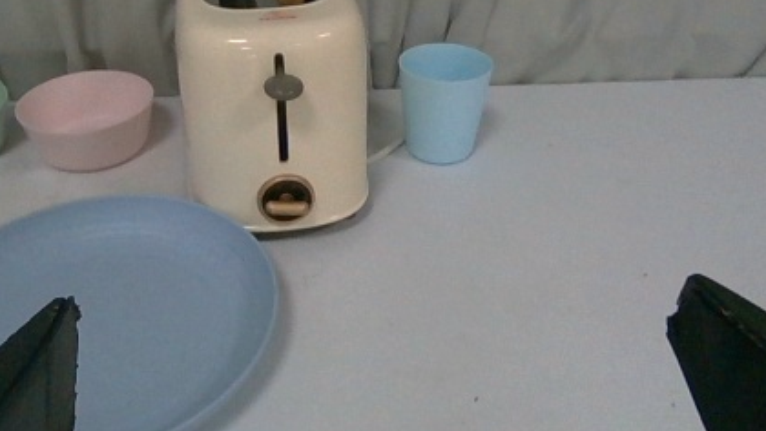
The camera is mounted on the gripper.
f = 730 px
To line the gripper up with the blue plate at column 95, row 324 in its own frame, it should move 130 millimetres to the left and 263 millimetres down.
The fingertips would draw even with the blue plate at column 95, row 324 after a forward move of 263 millimetres.
